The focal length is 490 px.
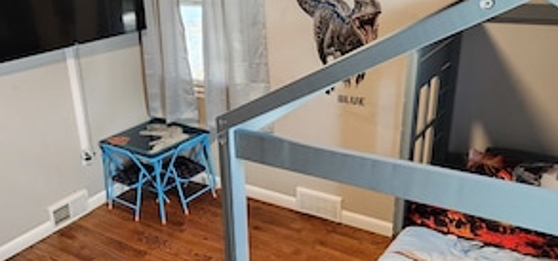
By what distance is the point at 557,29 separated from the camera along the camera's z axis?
7.89 feet

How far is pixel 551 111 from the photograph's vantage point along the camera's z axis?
2.52 m

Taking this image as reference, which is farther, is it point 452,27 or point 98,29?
point 98,29

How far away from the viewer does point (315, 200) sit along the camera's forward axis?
3.31m

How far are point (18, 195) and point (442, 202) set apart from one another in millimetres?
2769

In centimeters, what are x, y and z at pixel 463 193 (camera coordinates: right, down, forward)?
(30, 10, 86)

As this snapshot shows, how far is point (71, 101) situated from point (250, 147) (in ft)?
7.99

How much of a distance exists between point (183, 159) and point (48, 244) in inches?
43.3

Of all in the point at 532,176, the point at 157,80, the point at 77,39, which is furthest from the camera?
the point at 157,80

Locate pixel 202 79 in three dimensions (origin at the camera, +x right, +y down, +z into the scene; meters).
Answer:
(-0.56, -0.36, 3.48)

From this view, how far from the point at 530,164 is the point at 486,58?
0.55m

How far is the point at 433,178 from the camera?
0.88 metres

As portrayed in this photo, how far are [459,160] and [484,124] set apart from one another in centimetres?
24

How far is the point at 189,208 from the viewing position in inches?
137

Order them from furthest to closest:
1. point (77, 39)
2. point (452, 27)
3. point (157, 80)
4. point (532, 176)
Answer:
point (157, 80) > point (77, 39) > point (532, 176) > point (452, 27)

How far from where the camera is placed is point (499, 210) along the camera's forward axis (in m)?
0.84

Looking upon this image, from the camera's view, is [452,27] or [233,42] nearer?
[452,27]

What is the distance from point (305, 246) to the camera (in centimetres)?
303

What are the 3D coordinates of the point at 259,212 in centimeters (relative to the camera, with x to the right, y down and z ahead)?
(-16, 57, 343)

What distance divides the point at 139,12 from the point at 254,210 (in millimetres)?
1597

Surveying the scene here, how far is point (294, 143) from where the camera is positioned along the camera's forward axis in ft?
3.39

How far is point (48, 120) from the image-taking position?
299 centimetres

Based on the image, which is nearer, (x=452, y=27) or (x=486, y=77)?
(x=452, y=27)
